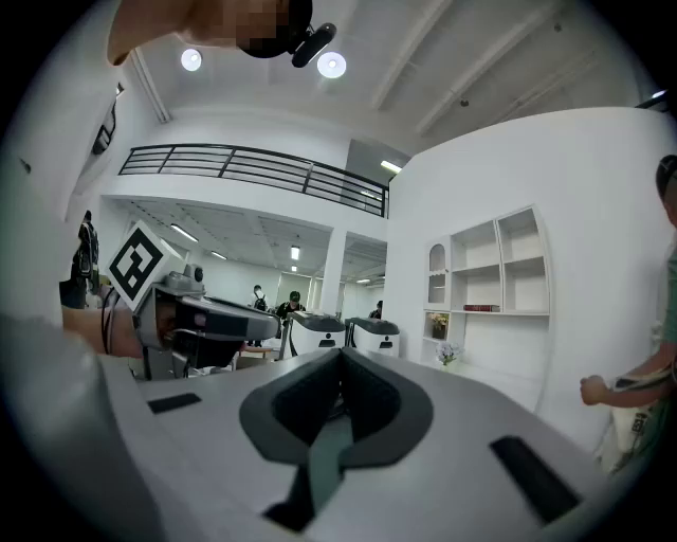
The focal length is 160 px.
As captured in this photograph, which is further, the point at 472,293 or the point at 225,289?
the point at 225,289

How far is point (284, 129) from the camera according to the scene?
2812mm

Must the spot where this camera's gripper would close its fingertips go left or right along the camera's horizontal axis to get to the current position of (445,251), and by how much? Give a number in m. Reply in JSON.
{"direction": "right", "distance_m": 0.908}

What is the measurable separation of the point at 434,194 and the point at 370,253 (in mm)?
2374

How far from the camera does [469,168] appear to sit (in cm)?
123.6

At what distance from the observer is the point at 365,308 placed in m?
6.40

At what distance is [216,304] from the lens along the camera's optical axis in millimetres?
150

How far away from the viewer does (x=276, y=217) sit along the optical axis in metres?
2.33

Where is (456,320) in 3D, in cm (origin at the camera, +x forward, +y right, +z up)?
(110.3, 93.0, -39.7)

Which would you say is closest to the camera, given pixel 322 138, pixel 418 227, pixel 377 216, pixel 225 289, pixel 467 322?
pixel 467 322

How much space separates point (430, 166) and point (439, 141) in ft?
8.88

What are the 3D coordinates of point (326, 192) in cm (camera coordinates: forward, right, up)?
(272.0, -28.4, 144.5)

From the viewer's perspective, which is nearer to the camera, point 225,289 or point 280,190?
point 280,190

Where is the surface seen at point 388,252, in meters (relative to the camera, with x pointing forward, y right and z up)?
(2.652, 0.801, 0.324)

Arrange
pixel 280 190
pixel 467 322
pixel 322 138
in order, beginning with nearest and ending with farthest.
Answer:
pixel 467 322
pixel 280 190
pixel 322 138

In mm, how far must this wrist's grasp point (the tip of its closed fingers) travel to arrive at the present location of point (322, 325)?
1423

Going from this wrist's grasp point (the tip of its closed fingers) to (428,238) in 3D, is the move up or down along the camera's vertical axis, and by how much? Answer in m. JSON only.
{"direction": "up", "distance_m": 0.448}

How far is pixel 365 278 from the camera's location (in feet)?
20.41

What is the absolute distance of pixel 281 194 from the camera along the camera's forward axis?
7.513ft

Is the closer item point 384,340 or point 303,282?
point 384,340

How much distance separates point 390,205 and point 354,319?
2177mm

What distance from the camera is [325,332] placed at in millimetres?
1431

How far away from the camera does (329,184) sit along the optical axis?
8.959 ft

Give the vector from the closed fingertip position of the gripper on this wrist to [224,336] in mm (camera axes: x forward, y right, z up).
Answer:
(23, -108, -10)

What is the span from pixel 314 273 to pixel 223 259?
156.62 inches

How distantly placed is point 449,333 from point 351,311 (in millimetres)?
5428

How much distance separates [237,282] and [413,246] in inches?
259.19
